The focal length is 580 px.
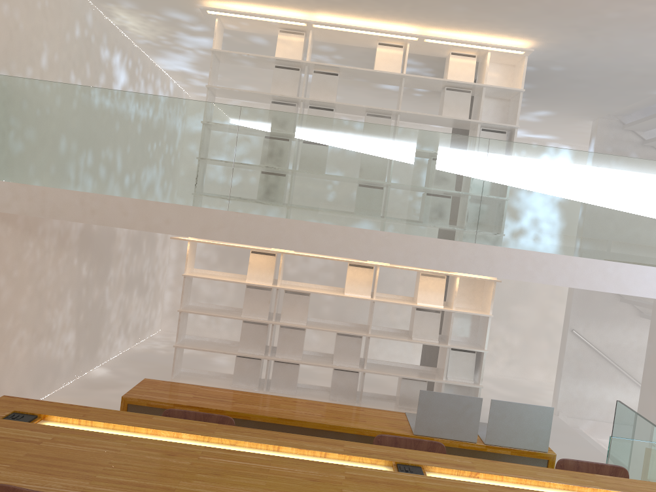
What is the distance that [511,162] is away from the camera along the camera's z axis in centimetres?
421

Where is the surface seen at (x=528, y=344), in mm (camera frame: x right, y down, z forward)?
(3287, 1611, 9491)

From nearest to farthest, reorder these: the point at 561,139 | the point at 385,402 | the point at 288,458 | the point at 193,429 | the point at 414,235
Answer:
the point at 288,458, the point at 193,429, the point at 414,235, the point at 385,402, the point at 561,139

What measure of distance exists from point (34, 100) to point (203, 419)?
273 cm

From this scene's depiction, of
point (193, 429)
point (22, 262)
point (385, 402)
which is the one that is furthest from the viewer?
point (385, 402)

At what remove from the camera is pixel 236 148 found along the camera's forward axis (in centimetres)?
422

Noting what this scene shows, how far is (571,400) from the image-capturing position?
7554 millimetres

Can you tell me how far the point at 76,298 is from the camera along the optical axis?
20.2ft

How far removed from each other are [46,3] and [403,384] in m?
4.55

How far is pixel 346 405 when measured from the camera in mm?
4705

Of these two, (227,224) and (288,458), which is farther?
(227,224)

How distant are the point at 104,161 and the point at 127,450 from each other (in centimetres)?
282

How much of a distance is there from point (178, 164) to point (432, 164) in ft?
6.06

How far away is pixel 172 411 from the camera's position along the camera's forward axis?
3037 mm

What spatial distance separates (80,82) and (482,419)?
227 inches

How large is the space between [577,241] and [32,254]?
4526mm

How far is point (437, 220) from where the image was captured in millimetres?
4222

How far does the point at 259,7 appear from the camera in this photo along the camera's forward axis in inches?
203

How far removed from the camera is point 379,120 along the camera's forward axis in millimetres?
5375

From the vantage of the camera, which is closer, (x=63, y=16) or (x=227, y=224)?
(x=227, y=224)

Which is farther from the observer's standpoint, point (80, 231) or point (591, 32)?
point (80, 231)

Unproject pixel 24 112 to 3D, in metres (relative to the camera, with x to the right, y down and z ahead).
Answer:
(-2.21, -0.97, 4.23)

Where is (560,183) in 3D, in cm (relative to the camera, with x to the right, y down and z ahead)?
(168, -45, 421)
